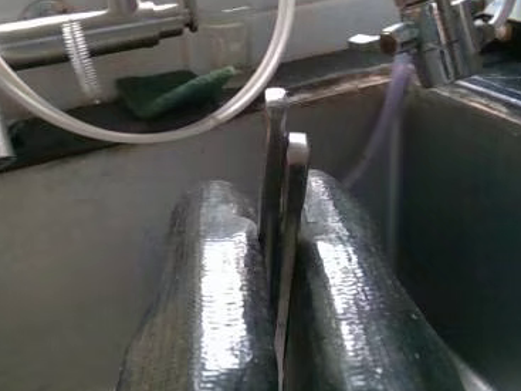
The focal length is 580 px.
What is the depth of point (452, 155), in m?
0.397
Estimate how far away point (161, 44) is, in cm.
40.9
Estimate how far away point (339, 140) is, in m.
0.435
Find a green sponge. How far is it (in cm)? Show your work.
Location: (151, 97)
Edges: (123, 100), (223, 87)
Apparent span = √((223 - 123)² + (100 - 87)²) = 101 px
True span ≈ 7.1 cm
Depth = focal length × true span / apparent span = 580 × 7.1 / 101 = 40.8 cm
